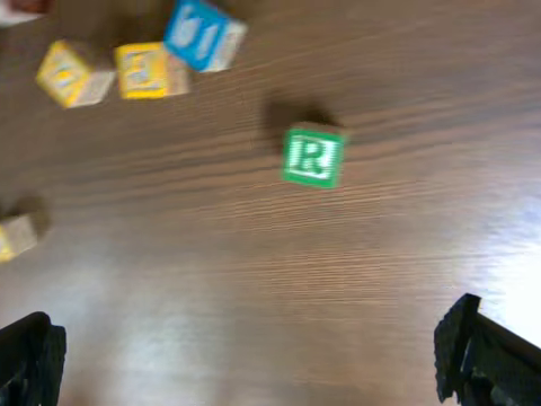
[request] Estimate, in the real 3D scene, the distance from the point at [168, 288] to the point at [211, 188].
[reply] 10.2 centimetres
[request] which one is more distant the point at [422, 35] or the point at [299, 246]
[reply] the point at [299, 246]
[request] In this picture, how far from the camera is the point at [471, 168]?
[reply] 22.2 centimetres
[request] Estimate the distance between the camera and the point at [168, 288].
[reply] 30.5 centimetres
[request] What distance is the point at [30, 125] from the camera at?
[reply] 28.3 centimetres
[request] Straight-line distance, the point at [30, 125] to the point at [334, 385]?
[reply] 32.7 centimetres
